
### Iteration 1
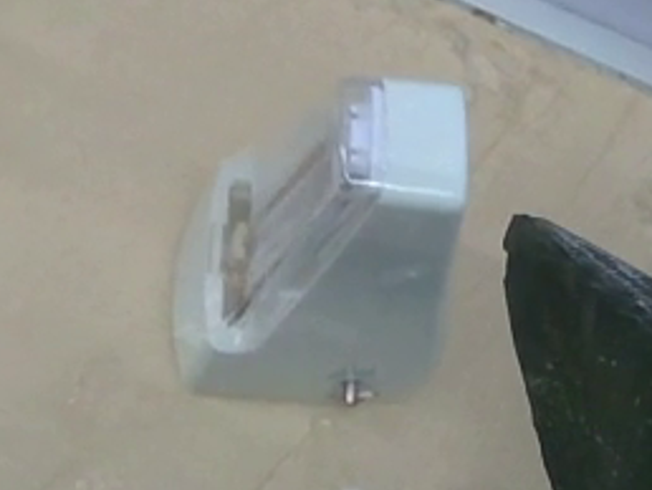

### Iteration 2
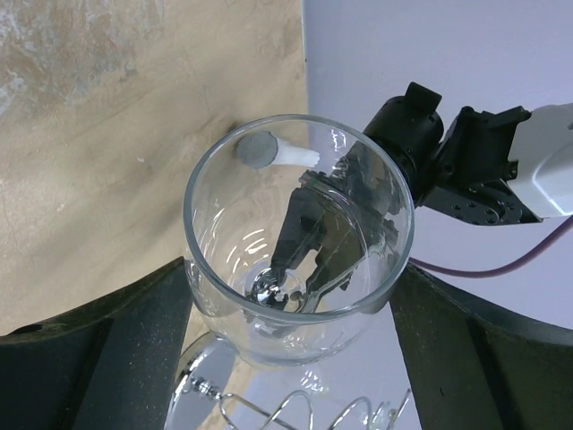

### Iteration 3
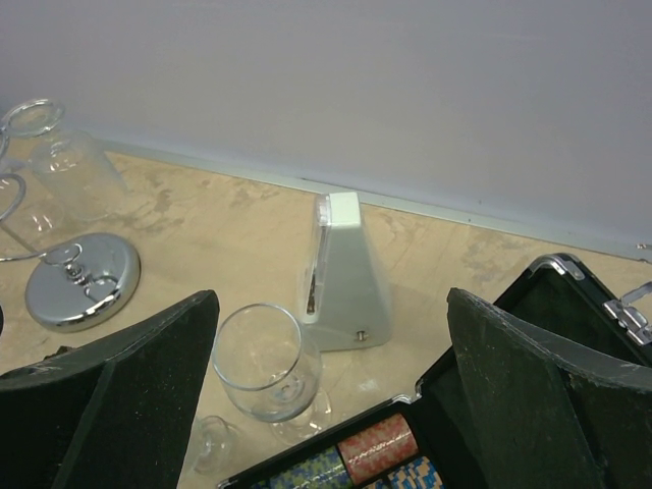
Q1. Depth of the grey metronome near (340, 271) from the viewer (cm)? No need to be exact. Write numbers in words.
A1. Thirty-five centimetres.

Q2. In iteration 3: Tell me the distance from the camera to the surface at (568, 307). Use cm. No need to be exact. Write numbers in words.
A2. Twenty-five centimetres.

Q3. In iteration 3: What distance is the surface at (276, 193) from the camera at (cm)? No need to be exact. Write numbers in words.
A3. Sixty-one centimetres.

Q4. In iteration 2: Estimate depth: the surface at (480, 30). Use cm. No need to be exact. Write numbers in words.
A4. Forty-one centimetres.

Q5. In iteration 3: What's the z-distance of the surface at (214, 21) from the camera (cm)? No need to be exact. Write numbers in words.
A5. Forty-eight centimetres.

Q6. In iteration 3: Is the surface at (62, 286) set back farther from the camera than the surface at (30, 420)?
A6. Yes.

